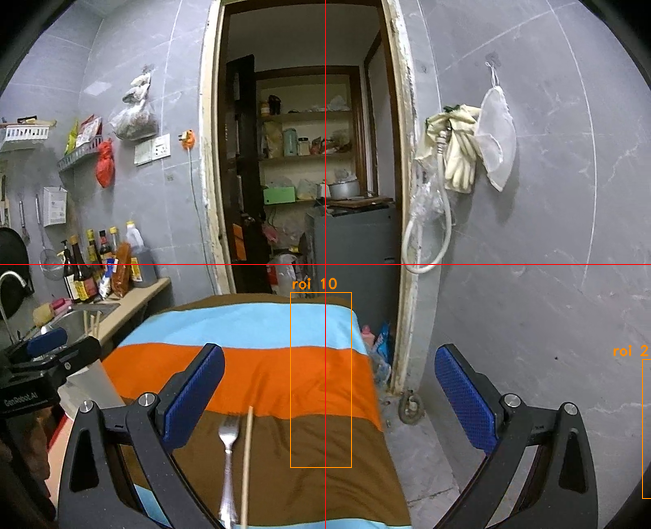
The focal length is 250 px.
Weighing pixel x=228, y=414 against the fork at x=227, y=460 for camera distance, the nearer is the fork at x=227, y=460.
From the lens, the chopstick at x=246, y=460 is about 0.221 metres away.
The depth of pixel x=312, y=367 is 0.390 metres.
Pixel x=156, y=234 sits 0.784 metres from the camera.
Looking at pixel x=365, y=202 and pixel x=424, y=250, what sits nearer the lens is pixel x=424, y=250.
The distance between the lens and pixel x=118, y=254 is 0.693 metres.
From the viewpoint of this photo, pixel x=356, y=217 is 1.205 metres away.
